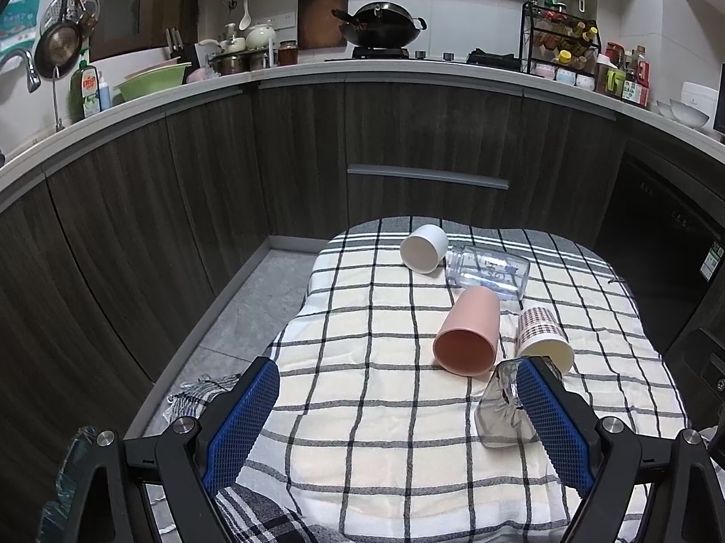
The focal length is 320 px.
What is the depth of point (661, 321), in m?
0.613
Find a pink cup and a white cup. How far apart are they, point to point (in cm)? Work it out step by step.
Pink cup: pixel (466, 343), depth ~ 35.5 cm
White cup: pixel (422, 250), depth ~ 49.3 cm
Difference in the image plane ~ 12.4 cm
Depth difference = 49.3 - 35.5 = 13.8 cm
Straight-line distance = sqrt(difference in the image plane**2 + depth difference**2) = sqrt(12.4**2 + 13.8**2) = 18.6 cm
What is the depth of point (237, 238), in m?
1.086
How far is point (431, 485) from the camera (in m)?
0.249
